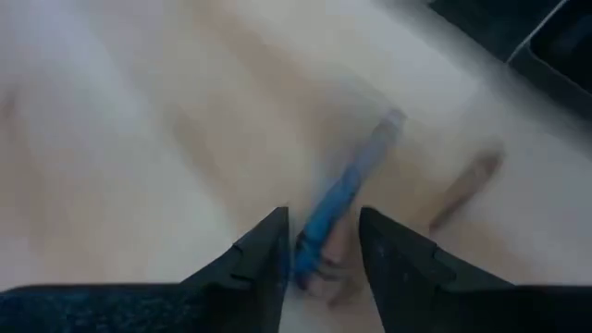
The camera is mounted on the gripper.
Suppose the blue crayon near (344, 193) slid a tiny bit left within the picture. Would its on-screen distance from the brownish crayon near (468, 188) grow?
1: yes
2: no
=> 1
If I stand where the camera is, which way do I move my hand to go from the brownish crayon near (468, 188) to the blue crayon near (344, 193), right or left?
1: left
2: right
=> 1
